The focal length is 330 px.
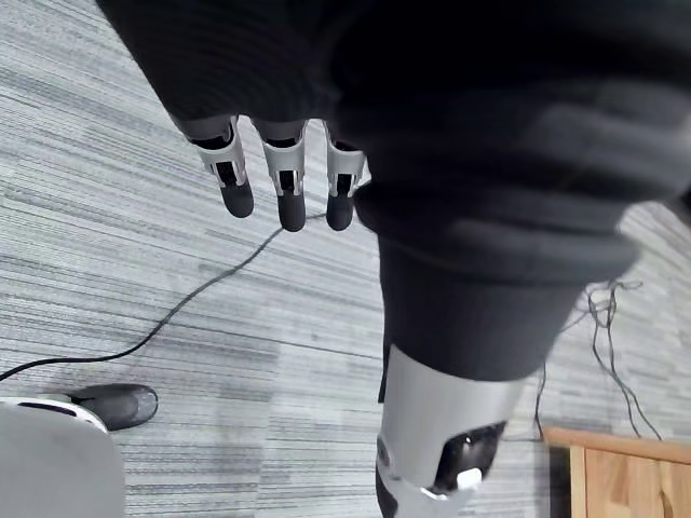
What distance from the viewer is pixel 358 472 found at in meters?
0.653

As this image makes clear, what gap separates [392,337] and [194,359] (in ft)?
1.908

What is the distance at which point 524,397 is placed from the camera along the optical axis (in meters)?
0.929

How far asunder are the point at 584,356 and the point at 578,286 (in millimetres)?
1338

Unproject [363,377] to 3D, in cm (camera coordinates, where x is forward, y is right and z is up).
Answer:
(69.6, 1.9, -23.0)

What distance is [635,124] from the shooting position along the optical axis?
47 mm

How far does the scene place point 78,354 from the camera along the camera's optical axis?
0.495m

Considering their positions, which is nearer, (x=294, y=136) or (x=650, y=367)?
(x=294, y=136)

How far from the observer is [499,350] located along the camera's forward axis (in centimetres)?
6.3

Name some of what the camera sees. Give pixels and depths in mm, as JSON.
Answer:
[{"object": "grey floor", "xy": [130, 282], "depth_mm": 542}]

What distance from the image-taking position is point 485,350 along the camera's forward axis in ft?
0.205

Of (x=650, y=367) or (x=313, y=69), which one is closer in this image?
(x=313, y=69)

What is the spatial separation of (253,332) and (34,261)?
1.126ft

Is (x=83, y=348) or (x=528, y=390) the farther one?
(x=528, y=390)

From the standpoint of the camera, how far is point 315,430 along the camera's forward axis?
629 millimetres

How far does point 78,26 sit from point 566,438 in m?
1.456

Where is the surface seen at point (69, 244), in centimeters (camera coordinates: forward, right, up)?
(51.5, -44.8, 3.9)

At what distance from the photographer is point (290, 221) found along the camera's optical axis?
0.195 metres
